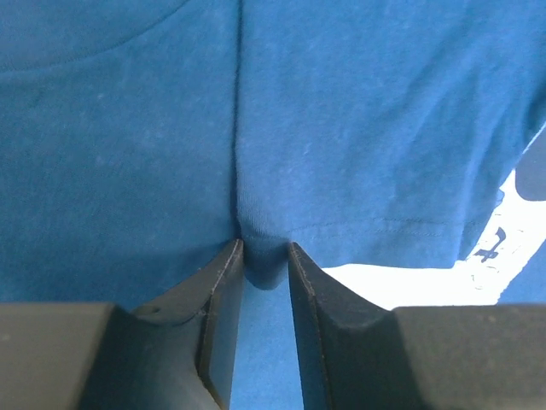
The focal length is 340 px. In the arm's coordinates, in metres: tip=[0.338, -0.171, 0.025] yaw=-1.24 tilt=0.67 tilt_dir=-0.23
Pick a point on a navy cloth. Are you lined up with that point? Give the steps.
Navy cloth: at (355, 130)
Spot straight below the gripper: (263, 248)
Error right in the picture ≈ 0.043 m
Error up in the picture ≈ 0.051 m
Picture right, in the arm's axes = (cos(yaw), sin(yaw)) = (cos(-1.24), sin(-1.24)) = (0.325, -0.946)
Picture up, in the arm's axes = (-sin(yaw), cos(yaw)) = (0.946, 0.325)
Move = error right · picture right + error up · picture up = 0.043 · (0.325, -0.946) + 0.051 · (0.946, 0.325) = (0.062, -0.024) m
New position = tip + move = (0.338, -0.171) + (0.062, -0.024) = (0.400, -0.195) m
Distance to move = √(0.062² + (-0.024)²) = 0.066 m
Lined up (within 0.02 m)? 0.066 ≥ 0.02, so no
